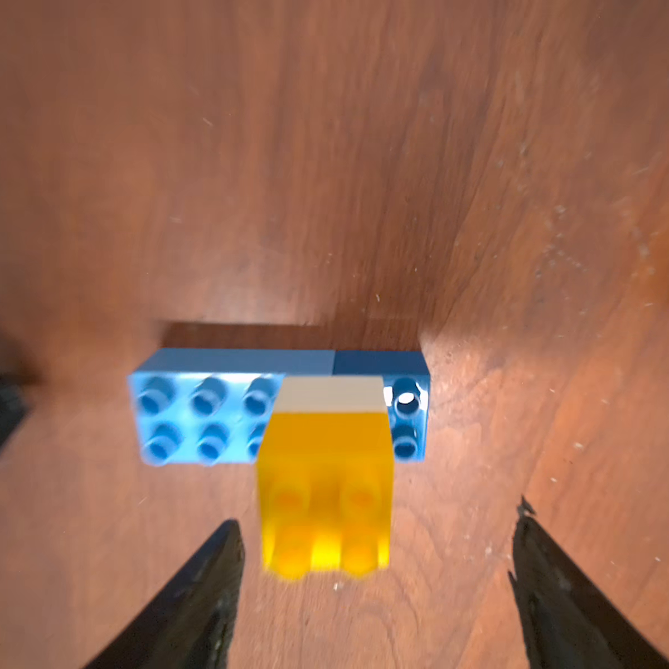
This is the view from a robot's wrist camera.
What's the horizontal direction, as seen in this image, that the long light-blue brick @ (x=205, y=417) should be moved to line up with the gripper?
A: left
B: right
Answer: B
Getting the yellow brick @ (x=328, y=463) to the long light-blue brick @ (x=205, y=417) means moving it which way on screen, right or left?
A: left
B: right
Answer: A
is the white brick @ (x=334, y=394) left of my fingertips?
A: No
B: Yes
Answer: B
